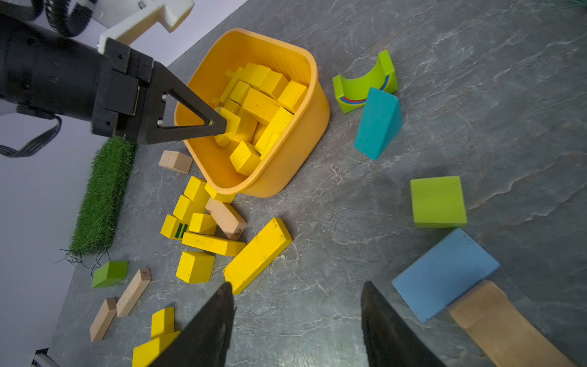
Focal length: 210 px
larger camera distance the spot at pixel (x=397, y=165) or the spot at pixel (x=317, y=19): The spot at pixel (x=317, y=19)
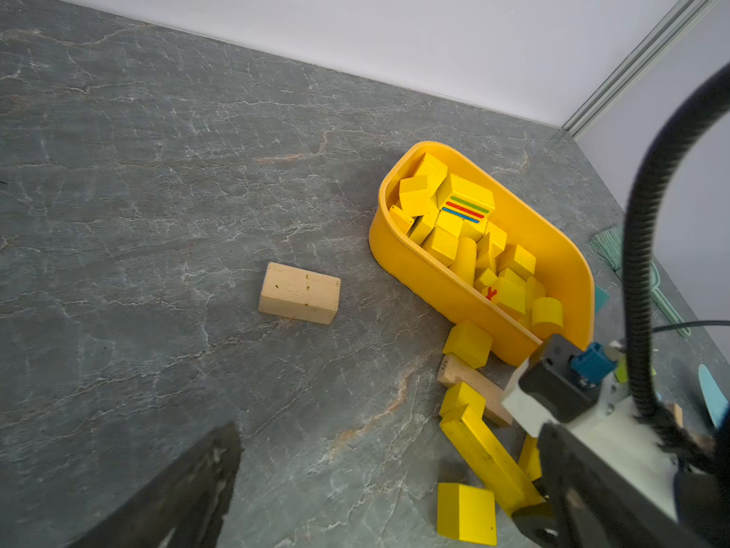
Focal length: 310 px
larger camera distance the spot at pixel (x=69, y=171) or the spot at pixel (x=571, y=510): The spot at pixel (x=69, y=171)
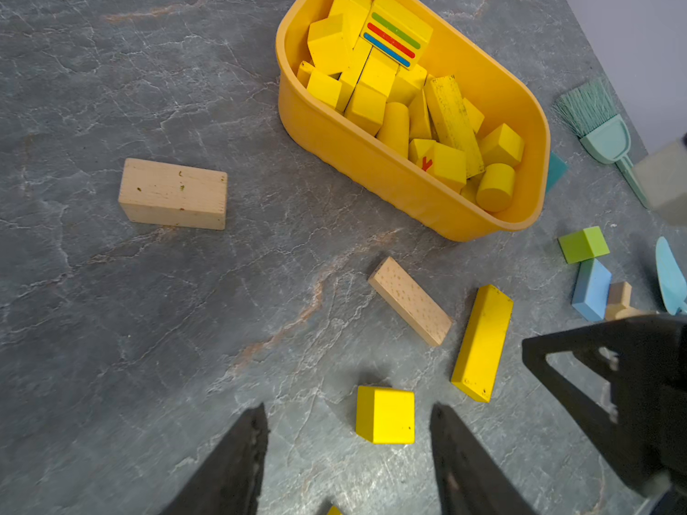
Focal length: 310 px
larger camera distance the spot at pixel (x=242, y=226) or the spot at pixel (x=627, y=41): The spot at pixel (x=627, y=41)
